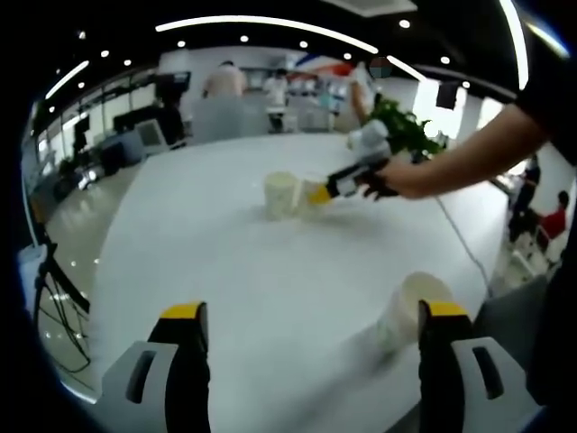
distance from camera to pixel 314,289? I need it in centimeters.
Roughly 27.8 centimetres.
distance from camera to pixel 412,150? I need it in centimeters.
Roughly 68.0 centimetres.
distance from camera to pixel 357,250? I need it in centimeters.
Roughly 35.5 centimetres.
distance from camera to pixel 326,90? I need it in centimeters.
Roughly 356.3 centimetres.
